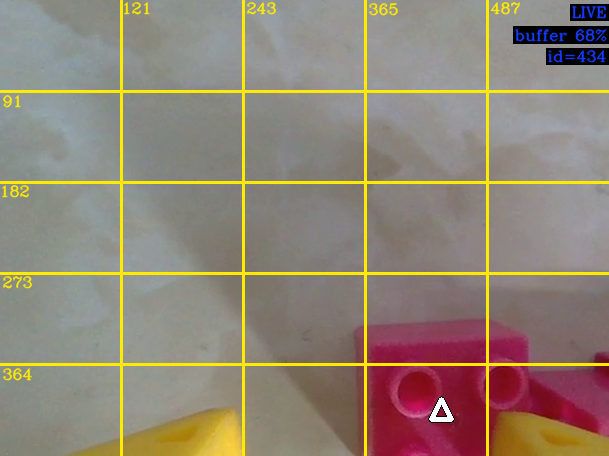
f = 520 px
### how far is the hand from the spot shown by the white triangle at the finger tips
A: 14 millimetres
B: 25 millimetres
A

